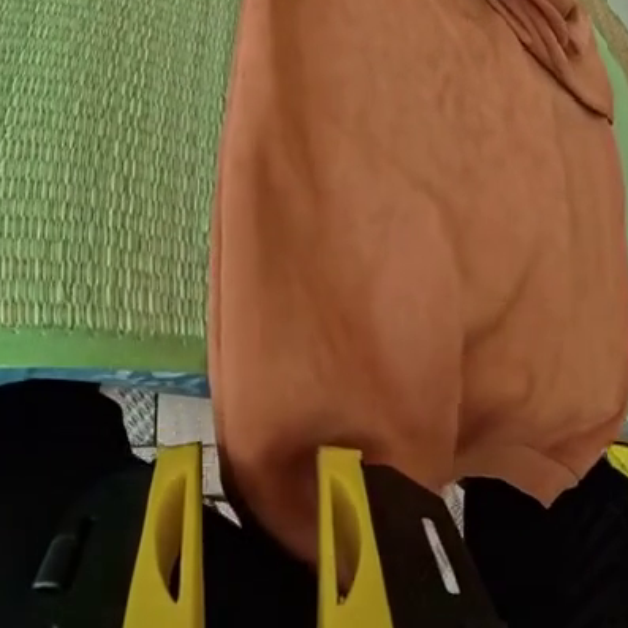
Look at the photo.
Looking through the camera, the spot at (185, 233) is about 24 centimetres away.
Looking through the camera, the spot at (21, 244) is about 18 centimetres away.
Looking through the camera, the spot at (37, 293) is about 18 centimetres away.
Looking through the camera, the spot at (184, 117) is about 25 centimetres away.
